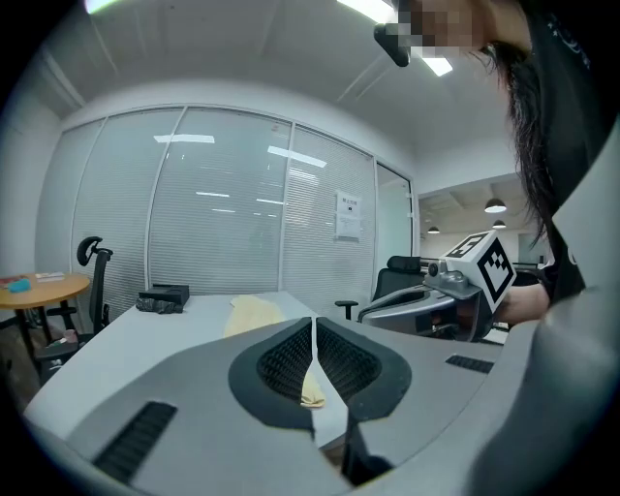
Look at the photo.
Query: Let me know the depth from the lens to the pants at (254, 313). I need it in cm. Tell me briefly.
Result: About 66 cm.
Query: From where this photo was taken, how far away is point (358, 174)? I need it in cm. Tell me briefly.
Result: 153 cm or so.
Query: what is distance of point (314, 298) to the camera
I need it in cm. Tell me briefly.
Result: 130 cm from the camera.
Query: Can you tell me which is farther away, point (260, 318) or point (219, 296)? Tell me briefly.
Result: Point (219, 296), by depth.
